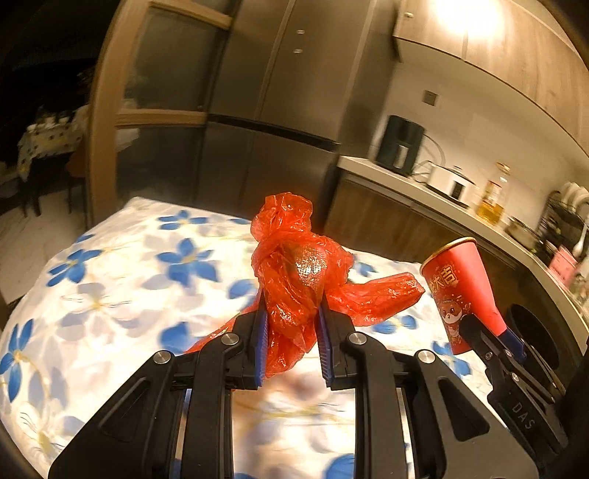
pixel column 297, row 262-to-pixel column 215, row 258 depth gap	0.228 m.
pixel column 129, row 195 vs pixel column 200, row 227 closest	Pixel column 200, row 227.
range to pixel column 119, row 374	0.131 m.
range delta pixel column 167, row 288 minus pixel column 306, row 222	0.092 m.
pixel column 200, row 227 / pixel column 215, row 258 distance	0.102 m.
